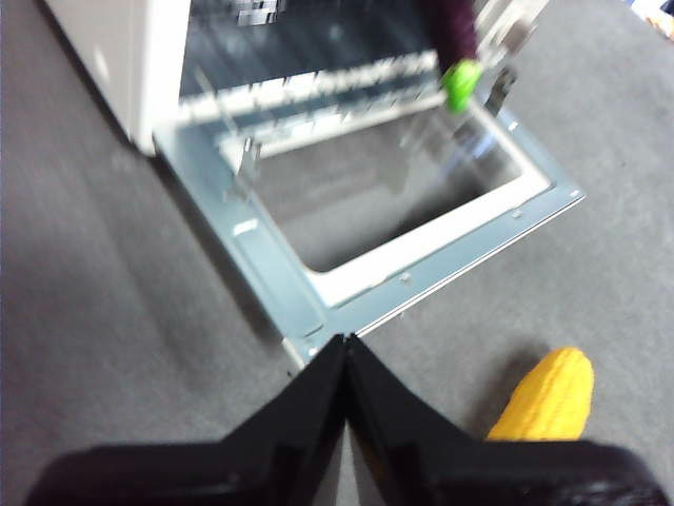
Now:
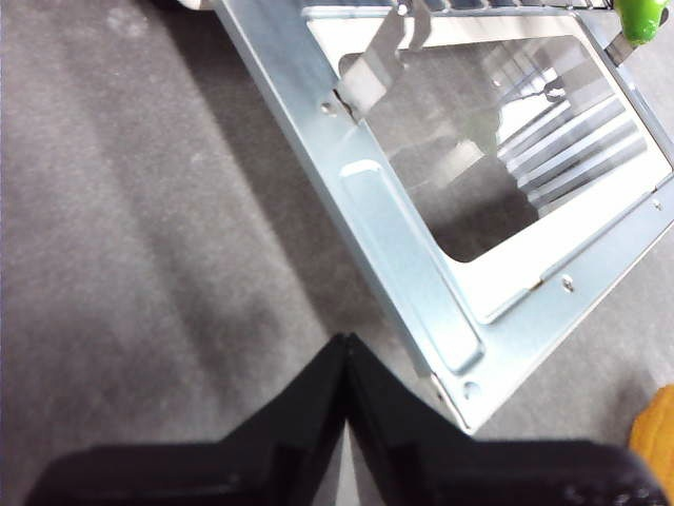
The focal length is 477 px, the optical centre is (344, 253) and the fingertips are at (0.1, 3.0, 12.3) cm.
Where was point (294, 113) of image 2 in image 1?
[204, 204]
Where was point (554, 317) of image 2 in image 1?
[390, 301]
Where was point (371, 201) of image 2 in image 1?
[252, 246]
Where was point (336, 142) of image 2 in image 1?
[231, 216]
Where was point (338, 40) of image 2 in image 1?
[239, 154]
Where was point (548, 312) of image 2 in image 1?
[385, 298]
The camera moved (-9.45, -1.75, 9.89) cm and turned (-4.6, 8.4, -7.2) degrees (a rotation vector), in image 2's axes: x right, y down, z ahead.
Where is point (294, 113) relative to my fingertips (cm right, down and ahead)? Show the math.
In image 1: (204, 204)
Lens distortion: small
With the camera's turn undone = (204, 204) rotated by (4.6, -8.4, 7.2) degrees = (132, 138)
Parallax in x = 132 - 294 = -162 px
Pixels from centre = 132 - 344 = -212 px
Depth = (focal length × move right - pixels from centre × move ahead) / parallax = (477 × (-9.45) - (-212) × 9.89) / (-162) = (-4507.65 - (-2096.68)) / (-162) = -2410.97 / (-162) = 14.9 cm
Right of the camera = (x - centre x) × depth / focal length = (294 - 344) × 14.9 / 477 = -1.6 cm
Down from the camera = (y - centre y) × depth / focal length = (113 - 253) × 14.9 / 477 = -4.4 cm
From the fingertips = (right, down, depth) - fingertips = (-1.6, -4.4, 14.9) - (0.1, 3.0, 12.3) = (-1.7, -7.4, 2.6) cm
Would closing now pinch that exact spot? no
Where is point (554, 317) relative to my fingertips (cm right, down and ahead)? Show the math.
In image 1: (390, 301)
Lens distortion: small
With the camera's turn undone = (390, 301) rotated by (4.6, -8.4, 7.2) degrees = (316, 263)
Parallax in x = 316 - 554 = -238 px
Pixels from centre = 316 - 344 = -28 px
Depth = (focal length × move right - pixels from centre × move ahead) / parallax = (477 × (-9.45) - (-28) × 9.89) / (-238) = (-4507.65 - (-276.92)) / (-238) = -4230.73 / (-238) = 17.8 cm
Right of the camera = (x - centre x) × depth / focal length = (554 - 344) × 17.8 / 477 = 7.8 cm
Down from the camera = (y - centre y) × depth / focal length = (317 - 253) × 17.8 / 477 = 2.4 cm
From the fingertips = (right, down, depth) - fingertips = (7.8, 2.4, 17.8) - (0.1, 3.0, 12.3) = (7.7, -0.6, 5.5) cm
Would closing now pinch that exact spot? no
